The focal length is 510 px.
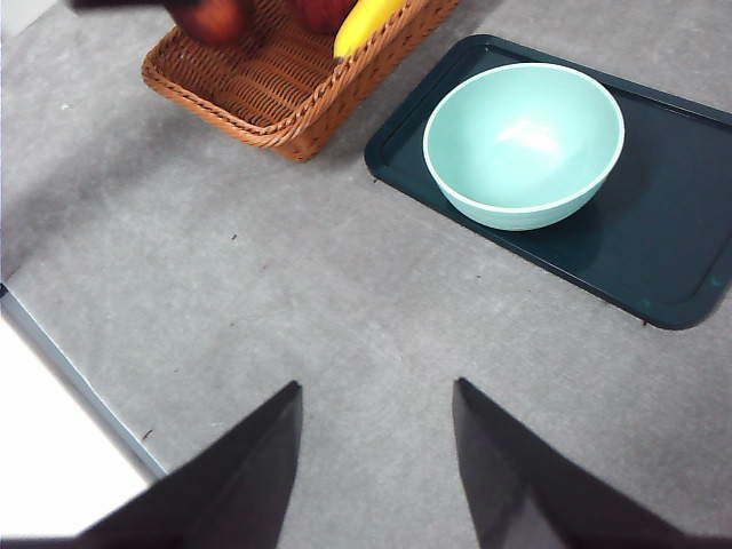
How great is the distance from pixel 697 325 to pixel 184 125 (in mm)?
445

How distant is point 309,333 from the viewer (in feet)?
1.17

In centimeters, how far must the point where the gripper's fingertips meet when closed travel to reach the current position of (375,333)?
22.1

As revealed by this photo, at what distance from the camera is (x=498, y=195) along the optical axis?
1.202ft

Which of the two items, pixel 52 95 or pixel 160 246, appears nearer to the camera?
pixel 160 246

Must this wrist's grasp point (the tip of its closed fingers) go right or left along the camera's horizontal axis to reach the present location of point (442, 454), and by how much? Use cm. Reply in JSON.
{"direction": "right", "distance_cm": 3.8}

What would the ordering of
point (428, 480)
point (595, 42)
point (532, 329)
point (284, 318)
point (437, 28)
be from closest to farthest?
point (428, 480)
point (532, 329)
point (284, 318)
point (595, 42)
point (437, 28)

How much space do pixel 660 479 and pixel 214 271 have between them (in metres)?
0.32

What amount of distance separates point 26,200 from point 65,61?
0.20m

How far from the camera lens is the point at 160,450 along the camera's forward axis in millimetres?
343

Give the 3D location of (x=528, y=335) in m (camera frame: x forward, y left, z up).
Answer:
(0.321, -0.096, -0.039)

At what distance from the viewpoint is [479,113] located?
369mm

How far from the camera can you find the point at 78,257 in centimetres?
44.2

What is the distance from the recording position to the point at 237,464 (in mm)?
84

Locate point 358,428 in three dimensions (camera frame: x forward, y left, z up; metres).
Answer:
(0.318, 0.010, -0.096)

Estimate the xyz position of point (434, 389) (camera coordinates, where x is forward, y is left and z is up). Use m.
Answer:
(0.319, -0.036, -0.072)

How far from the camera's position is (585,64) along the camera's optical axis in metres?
0.41

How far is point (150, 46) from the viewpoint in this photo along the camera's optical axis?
561 mm

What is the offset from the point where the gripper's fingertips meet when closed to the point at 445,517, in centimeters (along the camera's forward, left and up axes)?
(16.3, -3.8, -10.5)

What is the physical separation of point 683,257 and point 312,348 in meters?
0.24

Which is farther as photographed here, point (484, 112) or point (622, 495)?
point (484, 112)

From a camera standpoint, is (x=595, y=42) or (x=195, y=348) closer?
(x=195, y=348)

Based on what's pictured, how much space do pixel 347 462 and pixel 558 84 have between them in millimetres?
280

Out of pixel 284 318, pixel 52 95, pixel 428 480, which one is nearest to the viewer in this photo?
pixel 428 480

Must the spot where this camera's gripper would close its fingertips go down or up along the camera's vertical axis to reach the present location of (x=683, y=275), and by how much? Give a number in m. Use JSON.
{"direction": "up", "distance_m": 0.028}

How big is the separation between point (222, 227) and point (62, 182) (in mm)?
193

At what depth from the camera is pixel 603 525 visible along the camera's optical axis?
6.7cm
